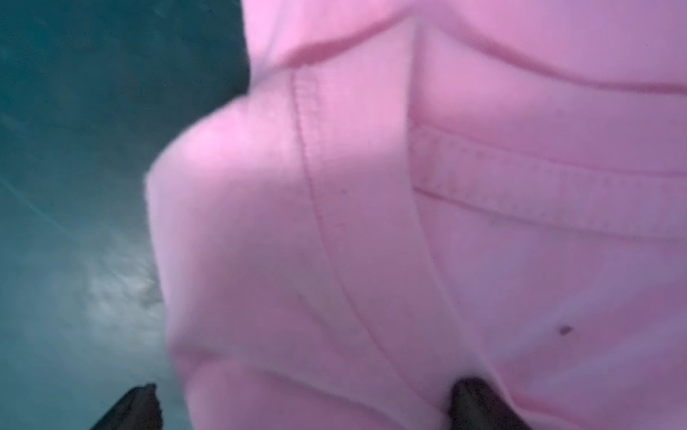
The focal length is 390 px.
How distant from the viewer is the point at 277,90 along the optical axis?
82 mm

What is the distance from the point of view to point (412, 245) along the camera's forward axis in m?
0.090

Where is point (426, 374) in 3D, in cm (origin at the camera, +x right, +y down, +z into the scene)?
(1.8, 3.4, 9.5)

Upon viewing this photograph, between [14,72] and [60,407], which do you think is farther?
[60,407]

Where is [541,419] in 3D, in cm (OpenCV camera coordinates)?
(4.5, 4.4, 10.0)

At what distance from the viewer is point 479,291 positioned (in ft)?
0.308

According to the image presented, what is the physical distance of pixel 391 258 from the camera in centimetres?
9.0

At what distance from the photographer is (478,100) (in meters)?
0.086

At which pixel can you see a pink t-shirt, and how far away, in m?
(550, 134), 0.088 m

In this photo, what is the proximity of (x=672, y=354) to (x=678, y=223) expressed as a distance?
29mm

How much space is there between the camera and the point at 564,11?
8.4cm

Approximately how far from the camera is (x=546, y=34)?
0.085 meters

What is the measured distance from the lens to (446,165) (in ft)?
0.290

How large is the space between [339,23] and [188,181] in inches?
1.84

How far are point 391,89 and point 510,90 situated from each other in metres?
0.025

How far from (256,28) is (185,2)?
0.058 feet
